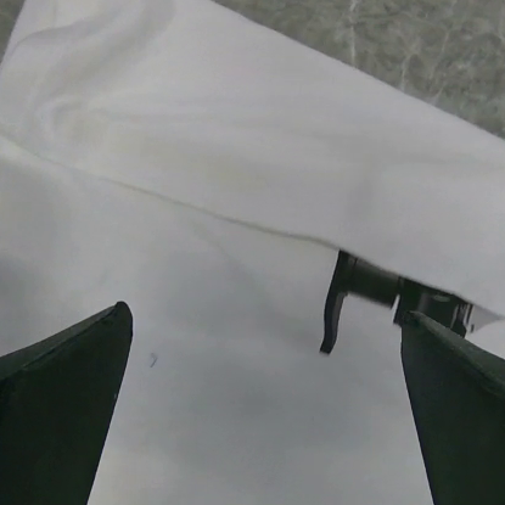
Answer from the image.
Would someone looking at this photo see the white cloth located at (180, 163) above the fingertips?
yes

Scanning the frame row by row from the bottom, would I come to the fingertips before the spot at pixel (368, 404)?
no

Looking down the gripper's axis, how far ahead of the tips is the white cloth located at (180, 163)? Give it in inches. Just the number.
4.9

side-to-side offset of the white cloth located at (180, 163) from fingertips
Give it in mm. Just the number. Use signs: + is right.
-52

